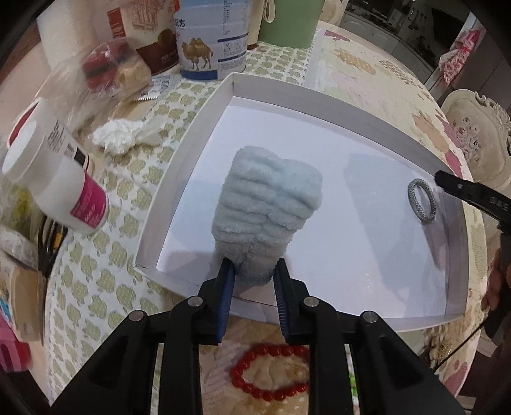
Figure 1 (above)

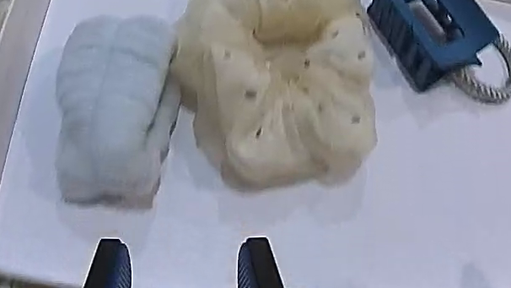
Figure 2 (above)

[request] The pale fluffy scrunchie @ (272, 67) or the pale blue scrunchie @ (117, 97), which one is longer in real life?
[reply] The pale fluffy scrunchie
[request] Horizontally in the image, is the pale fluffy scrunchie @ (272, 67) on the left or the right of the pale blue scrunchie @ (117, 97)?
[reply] Right
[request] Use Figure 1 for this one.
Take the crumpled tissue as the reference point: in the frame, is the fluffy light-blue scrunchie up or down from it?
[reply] Down
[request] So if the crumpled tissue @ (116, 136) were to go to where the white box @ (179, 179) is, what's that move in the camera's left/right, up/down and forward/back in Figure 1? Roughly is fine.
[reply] Right by 7 cm, down by 5 cm, forward by 0 cm
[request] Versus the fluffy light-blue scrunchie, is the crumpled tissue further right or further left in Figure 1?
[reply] Left
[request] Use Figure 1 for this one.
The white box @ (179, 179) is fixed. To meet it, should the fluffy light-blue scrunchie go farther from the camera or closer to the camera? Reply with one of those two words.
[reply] Farther
